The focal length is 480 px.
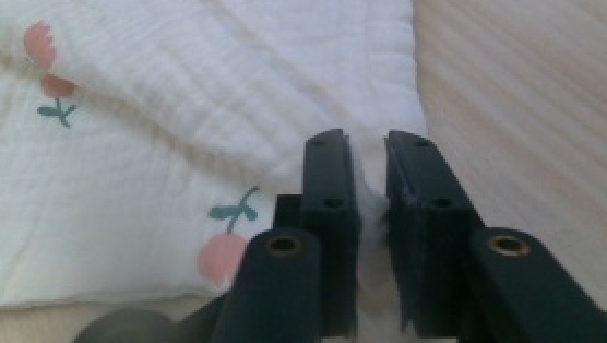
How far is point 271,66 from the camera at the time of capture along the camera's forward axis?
127 mm

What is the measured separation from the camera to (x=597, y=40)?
0.137 meters

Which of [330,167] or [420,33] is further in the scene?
[420,33]

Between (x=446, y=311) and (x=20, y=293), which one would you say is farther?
(x=20, y=293)

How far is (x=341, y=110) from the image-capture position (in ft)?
0.372

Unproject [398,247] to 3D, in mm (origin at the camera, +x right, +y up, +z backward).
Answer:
(17, -14, -85)

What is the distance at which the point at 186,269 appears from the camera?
0.334ft

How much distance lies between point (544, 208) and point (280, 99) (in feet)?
0.230

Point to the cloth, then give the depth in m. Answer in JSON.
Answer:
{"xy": [134, 99], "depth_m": 0.127}

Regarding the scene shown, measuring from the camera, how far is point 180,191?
0.115 m

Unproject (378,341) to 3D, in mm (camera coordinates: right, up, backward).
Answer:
(17, -38, -108)

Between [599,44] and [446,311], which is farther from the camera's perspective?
[599,44]

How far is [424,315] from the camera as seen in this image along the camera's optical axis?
0.243ft

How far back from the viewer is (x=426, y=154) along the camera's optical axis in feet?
0.291

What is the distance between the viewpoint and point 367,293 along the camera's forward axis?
95 mm

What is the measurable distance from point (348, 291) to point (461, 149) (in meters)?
0.067

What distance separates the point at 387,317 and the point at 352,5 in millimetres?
94

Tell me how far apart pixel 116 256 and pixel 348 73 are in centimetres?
7.2
